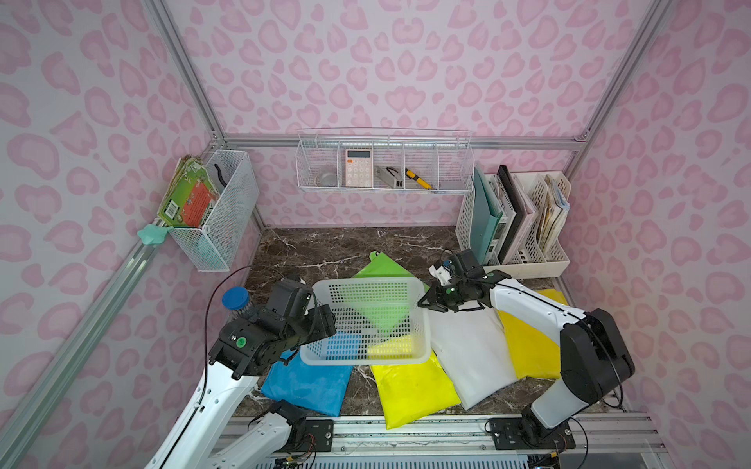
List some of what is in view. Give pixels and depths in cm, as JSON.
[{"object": "yellow utility knife", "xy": [408, 173], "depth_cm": 100.7}, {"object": "white pink calculator", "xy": [358, 165], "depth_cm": 96.6}, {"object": "green red booklet", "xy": [192, 192], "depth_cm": 74.5}, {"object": "round metal tin", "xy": [324, 179], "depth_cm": 95.3}]
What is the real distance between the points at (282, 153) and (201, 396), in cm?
83.3
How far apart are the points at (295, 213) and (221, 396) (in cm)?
91.2
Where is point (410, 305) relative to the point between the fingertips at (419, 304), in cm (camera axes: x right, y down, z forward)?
-1.9, 2.0, 8.7
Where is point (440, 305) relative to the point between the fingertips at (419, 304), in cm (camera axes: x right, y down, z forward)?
4.6, -1.3, -8.8
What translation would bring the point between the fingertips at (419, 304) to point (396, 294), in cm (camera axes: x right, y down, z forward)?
-6.5, -1.8, 8.0
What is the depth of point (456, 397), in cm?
78.5
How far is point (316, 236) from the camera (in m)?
1.210
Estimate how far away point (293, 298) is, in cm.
49.5
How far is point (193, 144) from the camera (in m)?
0.855
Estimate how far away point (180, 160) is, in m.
0.714
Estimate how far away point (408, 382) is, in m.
0.811
